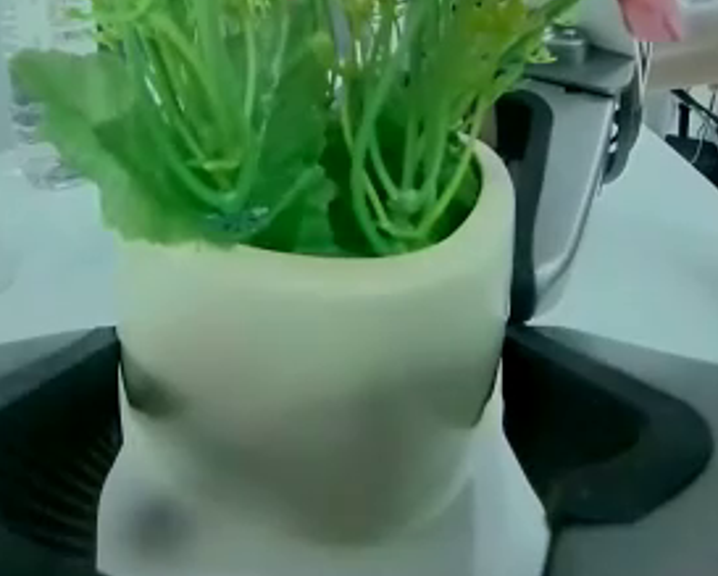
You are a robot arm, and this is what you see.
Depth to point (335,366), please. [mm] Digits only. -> 83
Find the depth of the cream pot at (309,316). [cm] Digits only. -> 7.8
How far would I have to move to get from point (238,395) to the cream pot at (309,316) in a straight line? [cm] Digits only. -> 2.6
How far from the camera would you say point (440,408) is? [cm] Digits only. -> 9.9
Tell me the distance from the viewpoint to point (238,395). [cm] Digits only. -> 8.7
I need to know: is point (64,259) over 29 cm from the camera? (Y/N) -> N
